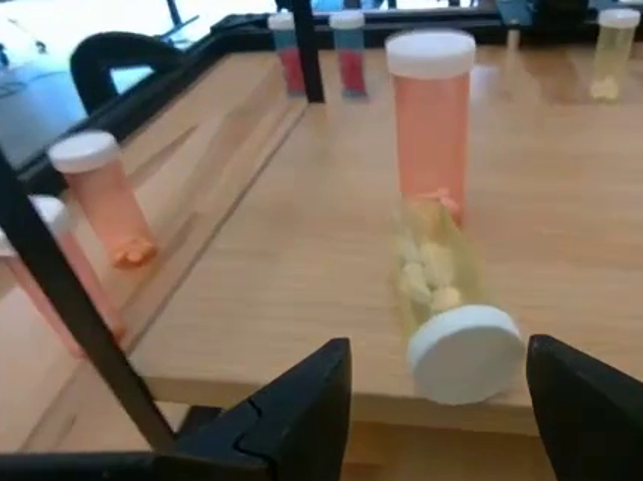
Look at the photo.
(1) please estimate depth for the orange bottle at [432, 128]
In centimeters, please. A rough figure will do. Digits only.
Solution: 15
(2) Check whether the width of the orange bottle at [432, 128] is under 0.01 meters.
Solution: Nope
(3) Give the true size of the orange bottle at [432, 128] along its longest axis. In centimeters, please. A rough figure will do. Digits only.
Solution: 5
